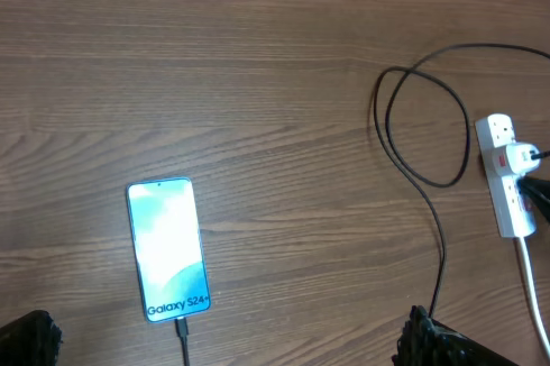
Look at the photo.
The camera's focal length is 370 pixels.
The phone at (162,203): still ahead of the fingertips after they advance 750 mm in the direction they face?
No.

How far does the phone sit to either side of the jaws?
Left 84 mm.

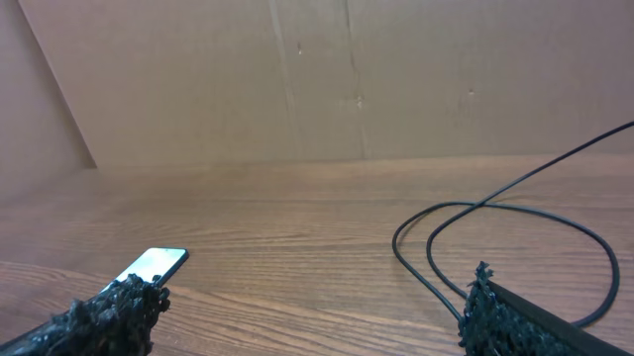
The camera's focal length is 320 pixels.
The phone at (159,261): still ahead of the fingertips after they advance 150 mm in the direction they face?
Yes.

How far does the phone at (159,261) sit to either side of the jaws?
Left 216 mm.

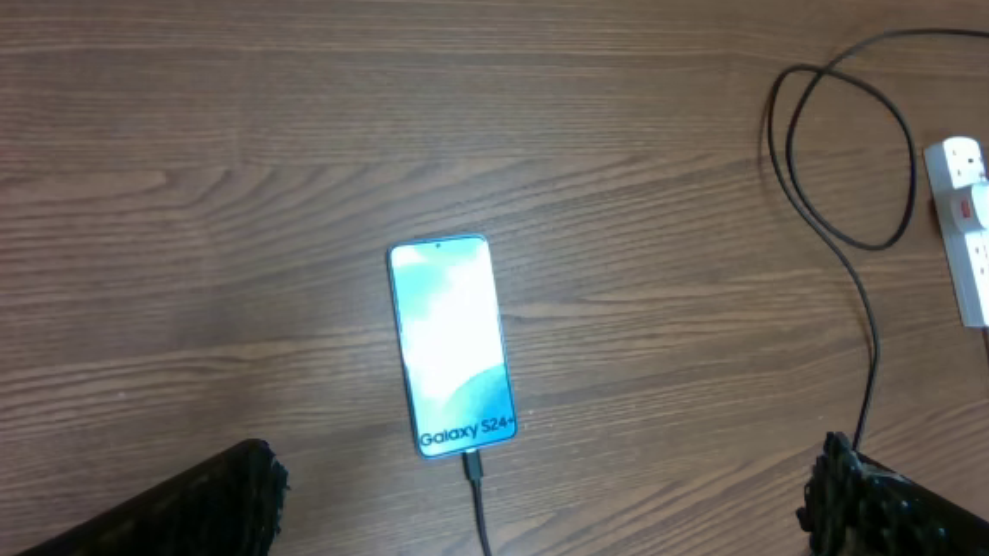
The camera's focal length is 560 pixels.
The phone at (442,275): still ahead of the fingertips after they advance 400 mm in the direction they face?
No.

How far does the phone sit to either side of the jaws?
Left 84 mm.

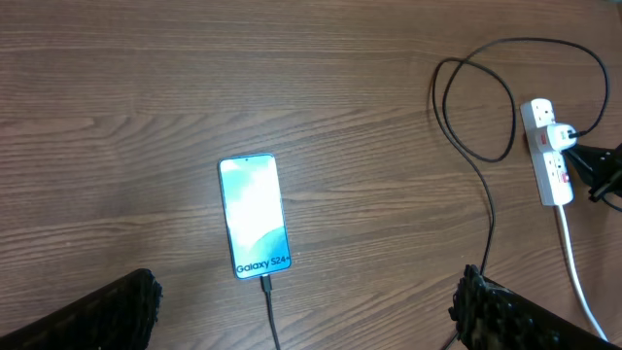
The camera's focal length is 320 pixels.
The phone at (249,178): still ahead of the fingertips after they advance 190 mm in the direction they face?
Yes.

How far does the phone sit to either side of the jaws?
Left 84 mm.

